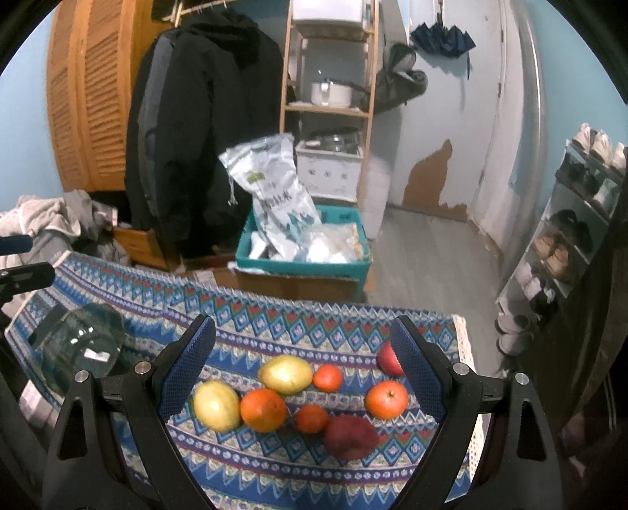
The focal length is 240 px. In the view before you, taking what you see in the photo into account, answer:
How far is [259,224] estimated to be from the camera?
0.669m

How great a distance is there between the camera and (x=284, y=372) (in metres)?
0.316

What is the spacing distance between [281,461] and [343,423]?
0.109m

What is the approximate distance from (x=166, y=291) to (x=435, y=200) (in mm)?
1739

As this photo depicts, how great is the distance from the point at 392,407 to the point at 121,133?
108.9 cm

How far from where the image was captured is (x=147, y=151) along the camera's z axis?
57.0cm

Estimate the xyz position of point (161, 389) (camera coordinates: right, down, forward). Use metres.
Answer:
(-0.048, 0.046, 0.062)

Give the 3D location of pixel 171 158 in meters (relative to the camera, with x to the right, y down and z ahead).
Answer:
(-0.360, -0.261, 0.554)

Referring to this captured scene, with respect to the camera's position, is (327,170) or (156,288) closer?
(156,288)

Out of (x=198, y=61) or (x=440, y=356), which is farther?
(x=198, y=61)

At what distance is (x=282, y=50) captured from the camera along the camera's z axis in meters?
0.765

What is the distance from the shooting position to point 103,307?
377mm

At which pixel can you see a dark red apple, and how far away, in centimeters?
[351,437], 23.8 centimeters

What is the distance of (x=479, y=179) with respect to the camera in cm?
137.4

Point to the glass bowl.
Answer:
(84, 349)

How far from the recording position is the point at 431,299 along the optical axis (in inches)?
38.51

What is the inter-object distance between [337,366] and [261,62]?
3.115 feet

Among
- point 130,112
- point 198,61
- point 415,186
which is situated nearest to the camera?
point 198,61

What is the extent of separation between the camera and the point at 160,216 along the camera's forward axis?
65.1 cm
